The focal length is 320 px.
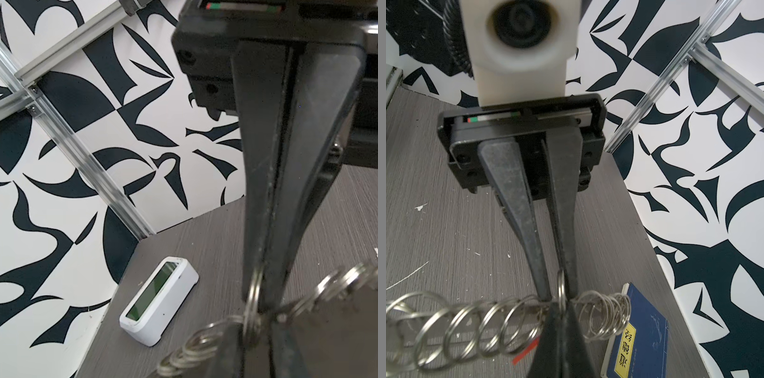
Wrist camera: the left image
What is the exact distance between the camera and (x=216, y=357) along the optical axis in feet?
0.265

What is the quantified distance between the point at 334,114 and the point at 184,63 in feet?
0.212

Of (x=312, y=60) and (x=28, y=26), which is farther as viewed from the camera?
(x=28, y=26)

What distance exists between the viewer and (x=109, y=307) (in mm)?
769

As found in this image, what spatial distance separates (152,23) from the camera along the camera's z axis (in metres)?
0.648

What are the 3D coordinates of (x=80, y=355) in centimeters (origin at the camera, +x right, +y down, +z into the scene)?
(-19.7, 29.7, 69.4)

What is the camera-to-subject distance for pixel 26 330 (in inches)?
25.09

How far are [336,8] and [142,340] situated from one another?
0.556 m

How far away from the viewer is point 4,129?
73.4 cm

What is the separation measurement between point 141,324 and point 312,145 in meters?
0.511

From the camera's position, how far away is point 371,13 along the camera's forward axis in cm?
10.3

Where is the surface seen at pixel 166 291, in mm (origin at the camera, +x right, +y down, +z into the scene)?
(-30, 160, 571)

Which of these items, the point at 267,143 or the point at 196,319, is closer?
the point at 267,143

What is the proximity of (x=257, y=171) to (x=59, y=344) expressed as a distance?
68.2cm

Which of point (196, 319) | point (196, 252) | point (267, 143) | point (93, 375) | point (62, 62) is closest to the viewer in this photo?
point (267, 143)

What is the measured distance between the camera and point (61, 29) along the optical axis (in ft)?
2.305

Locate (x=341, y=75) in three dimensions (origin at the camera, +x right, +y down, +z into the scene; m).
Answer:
(0.050, -0.035, 0.094)

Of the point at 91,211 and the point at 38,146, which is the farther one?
the point at 91,211

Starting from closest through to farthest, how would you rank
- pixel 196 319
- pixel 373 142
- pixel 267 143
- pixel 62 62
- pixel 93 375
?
pixel 267 143, pixel 373 142, pixel 196 319, pixel 93 375, pixel 62 62

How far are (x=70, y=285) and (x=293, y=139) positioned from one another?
0.716 meters

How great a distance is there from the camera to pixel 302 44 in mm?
102

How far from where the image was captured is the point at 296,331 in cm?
9.5

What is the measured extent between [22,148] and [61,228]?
0.178 meters
